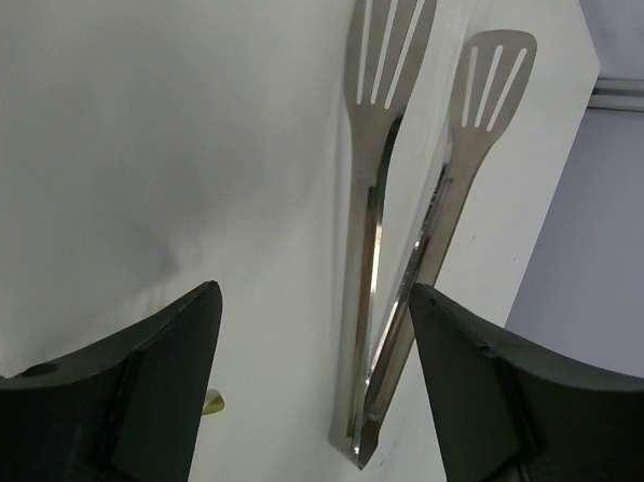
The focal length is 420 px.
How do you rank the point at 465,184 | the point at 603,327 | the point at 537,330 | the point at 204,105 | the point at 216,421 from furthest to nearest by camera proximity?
the point at 537,330 > the point at 603,327 > the point at 465,184 > the point at 216,421 > the point at 204,105

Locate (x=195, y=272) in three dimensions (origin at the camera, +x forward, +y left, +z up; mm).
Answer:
(158, 47, -12)

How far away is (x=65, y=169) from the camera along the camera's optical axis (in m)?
0.118

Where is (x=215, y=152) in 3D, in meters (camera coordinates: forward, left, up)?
(0.150, 0.038, 0.032)

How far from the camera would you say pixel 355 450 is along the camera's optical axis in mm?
281

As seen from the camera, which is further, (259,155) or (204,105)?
(259,155)

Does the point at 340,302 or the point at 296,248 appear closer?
the point at 296,248

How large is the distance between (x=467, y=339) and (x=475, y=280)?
27.5cm

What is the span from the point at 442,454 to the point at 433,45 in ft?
0.639

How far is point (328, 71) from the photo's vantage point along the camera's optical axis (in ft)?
0.576

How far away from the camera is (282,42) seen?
0.512ft

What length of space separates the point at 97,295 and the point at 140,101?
0.063 m

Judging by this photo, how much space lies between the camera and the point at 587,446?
2.21 inches

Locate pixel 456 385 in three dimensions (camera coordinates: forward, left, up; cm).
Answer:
(10.2, -3.3, -3.5)

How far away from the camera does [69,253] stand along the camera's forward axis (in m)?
0.125

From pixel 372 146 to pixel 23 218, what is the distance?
0.149 metres

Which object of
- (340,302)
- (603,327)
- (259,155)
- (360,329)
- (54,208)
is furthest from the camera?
(603,327)

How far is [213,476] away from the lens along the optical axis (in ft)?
0.645

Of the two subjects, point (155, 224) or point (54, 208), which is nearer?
point (54, 208)

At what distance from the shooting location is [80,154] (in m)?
0.120

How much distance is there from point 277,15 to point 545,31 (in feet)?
0.838

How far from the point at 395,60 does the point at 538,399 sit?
6.99 inches

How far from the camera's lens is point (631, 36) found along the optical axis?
0.385m
